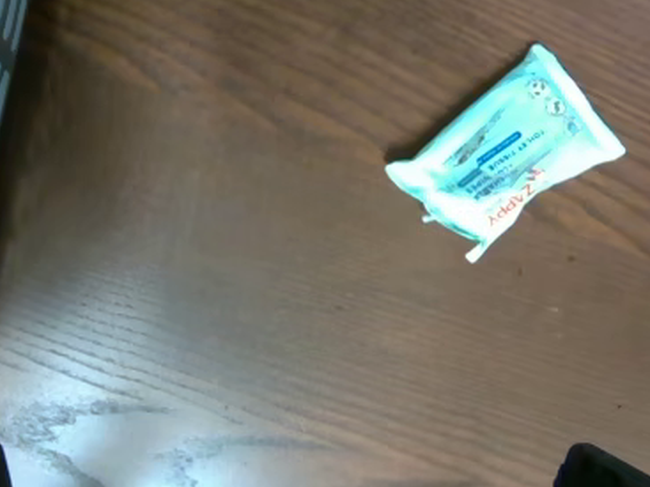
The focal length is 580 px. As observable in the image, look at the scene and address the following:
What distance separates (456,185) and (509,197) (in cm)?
3.3

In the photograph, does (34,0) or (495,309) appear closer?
(34,0)

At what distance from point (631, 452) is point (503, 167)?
244 millimetres

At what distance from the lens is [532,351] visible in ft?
1.327

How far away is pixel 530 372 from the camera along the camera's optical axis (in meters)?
0.405

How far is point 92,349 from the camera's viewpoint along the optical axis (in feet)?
1.078

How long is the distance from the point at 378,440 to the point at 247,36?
26.7 cm

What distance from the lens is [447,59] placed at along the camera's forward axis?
0.373 m

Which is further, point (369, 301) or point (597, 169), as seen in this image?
point (597, 169)

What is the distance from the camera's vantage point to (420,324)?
38.2 centimetres

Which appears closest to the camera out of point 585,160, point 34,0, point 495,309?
point 34,0

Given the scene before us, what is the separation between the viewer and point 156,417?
34.1cm

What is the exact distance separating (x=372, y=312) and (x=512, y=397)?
0.395ft

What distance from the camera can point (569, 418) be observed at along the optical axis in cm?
41.5

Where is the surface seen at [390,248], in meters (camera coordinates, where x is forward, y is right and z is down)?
(0.373, 0.041, 0.004)

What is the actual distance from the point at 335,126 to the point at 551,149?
0.130 meters

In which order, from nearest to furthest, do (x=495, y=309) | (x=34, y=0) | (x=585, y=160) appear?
(x=34, y=0) < (x=585, y=160) < (x=495, y=309)

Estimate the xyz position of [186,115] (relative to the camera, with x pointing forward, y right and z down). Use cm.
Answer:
(33.4, -8.1, -7.4)

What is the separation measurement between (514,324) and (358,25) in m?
0.220

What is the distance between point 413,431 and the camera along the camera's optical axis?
1.265ft

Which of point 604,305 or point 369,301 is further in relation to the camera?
point 604,305

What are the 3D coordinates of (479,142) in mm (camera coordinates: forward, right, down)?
(353, 90, -59)

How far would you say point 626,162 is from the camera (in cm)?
41.3
